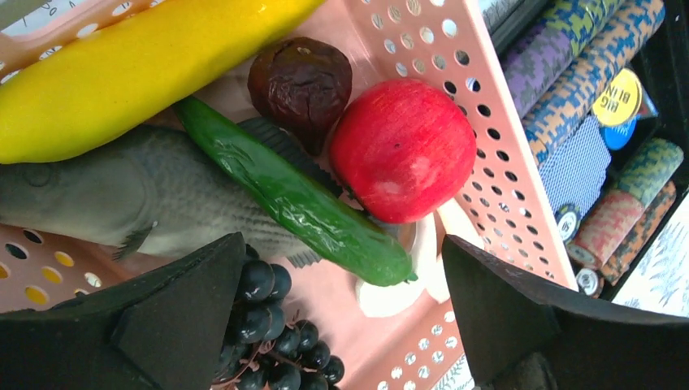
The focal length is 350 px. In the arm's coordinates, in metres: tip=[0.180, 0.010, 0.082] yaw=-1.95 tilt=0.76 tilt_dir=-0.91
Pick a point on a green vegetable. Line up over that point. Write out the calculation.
Green vegetable: pixel (331, 227)
Going straight down, the gripper lands at: (324, 230)
Error right in the image ≈ 0.004 m
Error up in the image ≈ 0.001 m
Image right, in the arm's axes = (cos(yaw), sin(yaw)) = (cos(-1.95), sin(-1.95)) = (-0.370, -0.929)
Image up, in the arm's axes = (-sin(yaw), cos(yaw)) = (0.929, -0.370)
Move = error right · image right + error up · image up = 0.004 · (-0.370, -0.929) + 0.001 · (0.929, -0.370) = (-0.001, -0.004) m
Target = tip + move = (0.180, 0.010) + (-0.001, -0.004) = (0.179, 0.006) m
Length of the move = √((-0.001)² + (-0.004)²) = 0.004 m
Lined up before moving (within 0.02 m)? 0.004 < 0.02, so yes
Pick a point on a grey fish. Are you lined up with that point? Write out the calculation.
Grey fish: pixel (142, 197)
Going straight down, the gripper lands at: (324, 230)
Error right in the image ≈ -0.074 m
Error up in the image ≈ 0.020 m
Image right, in the arm's axes = (cos(yaw), sin(yaw)) = (cos(-1.95), sin(-1.95)) = (-0.370, -0.929)
Image up, in the arm's axes = (-sin(yaw), cos(yaw)) = (0.929, -0.370)
Move = error right · image right + error up · image up = -0.074 · (-0.370, -0.929) + 0.020 · (0.929, -0.370) = (0.046, 0.061) m
Target = tip + move = (0.180, 0.010) + (0.046, 0.061) = (0.226, 0.071) m
Length of the move = √(0.046² + 0.061²) = 0.076 m
Lined up (within 0.02 m)? 0.076 ≥ 0.02, so no
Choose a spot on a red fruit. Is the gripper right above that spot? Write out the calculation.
Red fruit: pixel (403, 146)
Going straight down, the gripper lands at: (324, 230)
Error right in the image ≈ 0.037 m
Error up in the image ≈ 0.039 m
Image right, in the arm's axes = (cos(yaw), sin(yaw)) = (cos(-1.95), sin(-1.95)) = (-0.370, -0.929)
Image up, in the arm's axes = (-sin(yaw), cos(yaw)) = (0.929, -0.370)
Move = error right · image right + error up · image up = 0.037 · (-0.370, -0.929) + 0.039 · (0.929, -0.370) = (0.023, -0.049) m
Target = tip + move = (0.180, 0.010) + (0.023, -0.049) = (0.203, -0.039) m
Length of the move = √(0.023² + (-0.049)²) = 0.054 m
Lined up (within 0.02 m)? 0.054 ≥ 0.02, so no
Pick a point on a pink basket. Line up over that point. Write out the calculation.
Pink basket: pixel (405, 38)
Going straight down, the gripper lands at: (324, 230)
Error right in the image ≈ 0.054 m
Error up in the image ≈ 0.091 m
Image right, in the arm's axes = (cos(yaw), sin(yaw)) = (cos(-1.95), sin(-1.95)) = (-0.370, -0.929)
Image up, in the arm's axes = (-sin(yaw), cos(yaw)) = (0.929, -0.370)
Move = error right · image right + error up · image up = 0.054 · (-0.370, -0.929) + 0.091 · (0.929, -0.370) = (0.065, -0.084) m
Target = tip + move = (0.180, 0.010) + (0.065, -0.084) = (0.245, -0.074) m
Length of the move = √(0.065² + (-0.084)²) = 0.106 m
Lined up before moving (within 0.02 m)? 0.106 ≥ 0.02, so no
